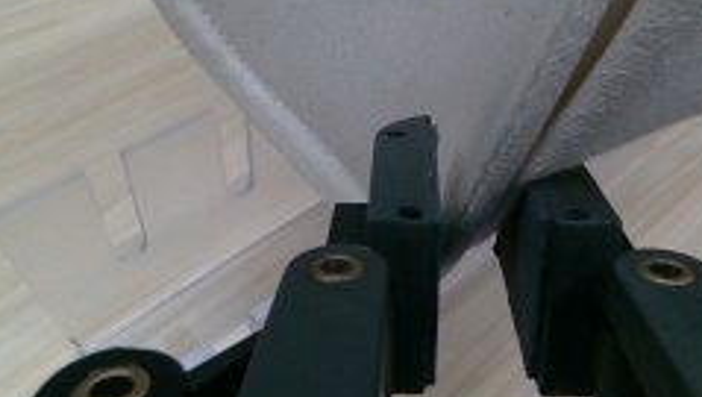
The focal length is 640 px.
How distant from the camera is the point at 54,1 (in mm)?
346

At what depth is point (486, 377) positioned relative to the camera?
0.21m

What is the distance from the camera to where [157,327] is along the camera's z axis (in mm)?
222

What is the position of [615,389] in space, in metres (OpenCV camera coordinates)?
(0.032, 0.023, 0.075)

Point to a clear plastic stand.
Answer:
(139, 222)

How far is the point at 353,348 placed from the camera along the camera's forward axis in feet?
0.20

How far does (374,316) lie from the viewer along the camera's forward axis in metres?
0.07

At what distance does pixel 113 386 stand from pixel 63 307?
0.496ft

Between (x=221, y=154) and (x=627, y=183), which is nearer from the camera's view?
(x=221, y=154)

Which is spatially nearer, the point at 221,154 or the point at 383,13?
the point at 383,13

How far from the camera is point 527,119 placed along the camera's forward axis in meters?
0.08

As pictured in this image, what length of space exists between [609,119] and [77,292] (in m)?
0.17

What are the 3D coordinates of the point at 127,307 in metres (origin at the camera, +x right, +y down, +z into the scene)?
(-0.072, 0.035, 0.219)

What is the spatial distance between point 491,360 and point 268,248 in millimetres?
89

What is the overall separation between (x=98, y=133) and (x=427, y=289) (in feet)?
0.77

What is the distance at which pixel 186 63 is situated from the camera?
1.016ft

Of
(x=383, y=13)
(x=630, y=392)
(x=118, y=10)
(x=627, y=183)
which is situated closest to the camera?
(x=630, y=392)

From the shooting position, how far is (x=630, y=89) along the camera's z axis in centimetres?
7.6
